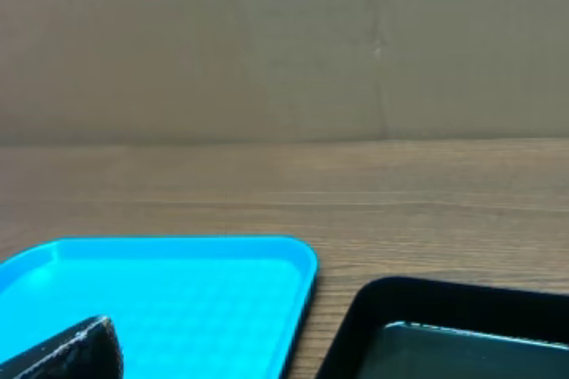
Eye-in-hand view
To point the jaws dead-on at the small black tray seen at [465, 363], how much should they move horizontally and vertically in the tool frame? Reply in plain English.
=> Needs 6.2 cm right and 17.6 cm down to point at the small black tray.
